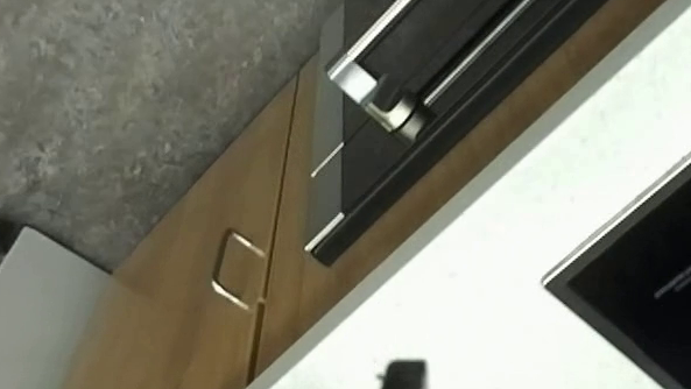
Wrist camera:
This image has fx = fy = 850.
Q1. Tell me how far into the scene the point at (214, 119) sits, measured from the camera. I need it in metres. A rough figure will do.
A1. Approx. 1.44 metres.

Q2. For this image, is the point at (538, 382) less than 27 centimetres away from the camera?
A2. No.

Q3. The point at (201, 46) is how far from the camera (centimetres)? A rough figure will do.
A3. Approx. 139 centimetres.

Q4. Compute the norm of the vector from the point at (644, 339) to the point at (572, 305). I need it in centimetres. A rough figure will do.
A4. Approx. 6 centimetres.

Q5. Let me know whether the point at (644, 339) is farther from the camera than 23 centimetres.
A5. Yes.

